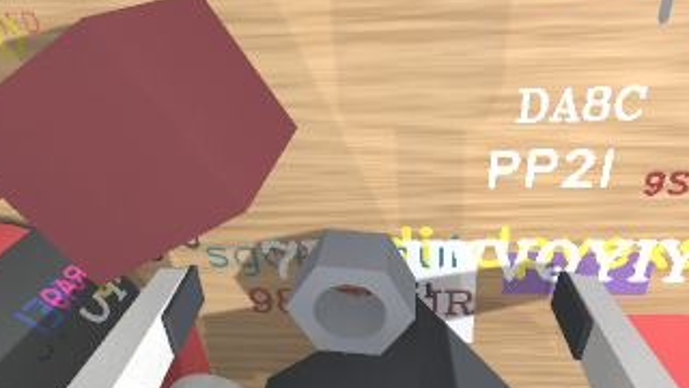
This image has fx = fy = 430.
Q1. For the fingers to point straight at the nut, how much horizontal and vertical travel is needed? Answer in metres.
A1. left 0.008; down 0.010

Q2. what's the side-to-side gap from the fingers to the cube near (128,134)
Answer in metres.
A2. left 0.034

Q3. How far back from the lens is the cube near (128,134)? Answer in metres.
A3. 0.060

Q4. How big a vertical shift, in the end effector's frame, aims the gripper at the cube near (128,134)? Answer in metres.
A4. up 0.049

